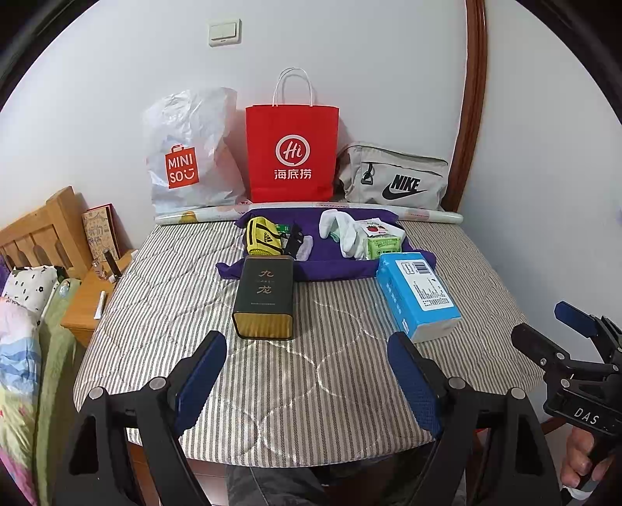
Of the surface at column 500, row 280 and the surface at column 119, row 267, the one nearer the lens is the surface at column 500, row 280.
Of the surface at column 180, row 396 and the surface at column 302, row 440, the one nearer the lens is the surface at column 180, row 396.
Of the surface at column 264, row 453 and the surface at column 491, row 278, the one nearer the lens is the surface at column 264, row 453.
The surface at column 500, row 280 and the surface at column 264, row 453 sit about 63.2 centimetres from each other.
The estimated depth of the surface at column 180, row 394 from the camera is 6.7 centimetres.
